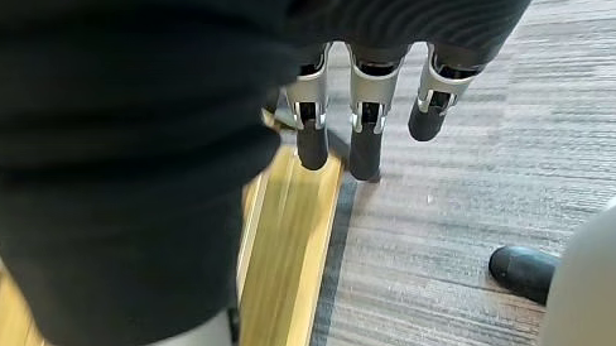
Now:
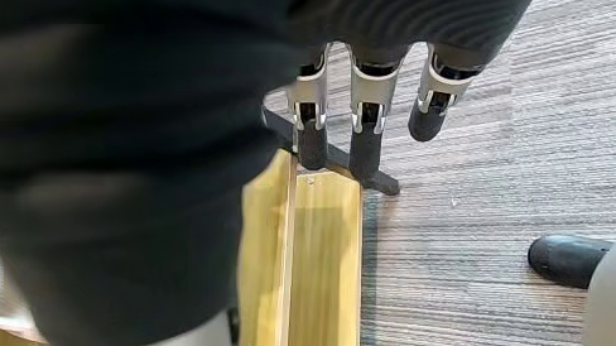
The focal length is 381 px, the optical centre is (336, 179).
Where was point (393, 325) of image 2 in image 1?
[349, 308]
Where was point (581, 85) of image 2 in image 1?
[573, 105]
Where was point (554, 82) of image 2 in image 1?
[548, 98]
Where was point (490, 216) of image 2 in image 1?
[461, 219]
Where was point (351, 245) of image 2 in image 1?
[322, 225]
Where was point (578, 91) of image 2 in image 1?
[569, 111]
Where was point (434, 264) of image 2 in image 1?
[400, 256]
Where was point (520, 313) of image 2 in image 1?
[472, 316]
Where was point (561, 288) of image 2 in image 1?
[514, 298]
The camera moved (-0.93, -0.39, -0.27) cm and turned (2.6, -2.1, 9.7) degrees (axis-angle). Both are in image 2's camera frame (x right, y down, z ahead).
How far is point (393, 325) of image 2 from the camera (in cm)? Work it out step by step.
In image 1: (349, 308)
Lens distortion: small
With the camera's turn undone = (349, 308) rotated by (-2.6, 2.1, -9.7) degrees = (387, 323)
Shift in x = 387 − 393 = -6 px, too small to triangulate
Estimated depth ≈ 60.9 cm
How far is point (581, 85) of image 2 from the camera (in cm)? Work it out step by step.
In image 1: (573, 105)
Lens distortion: small
With the camera's turn undone = (573, 105) rotated by (-2.6, 2.1, -9.7) degrees = (575, 81)
Shift in x = 575 − 581 = -6 px, too small to triangulate
Estimated depth ≈ 52.6 cm
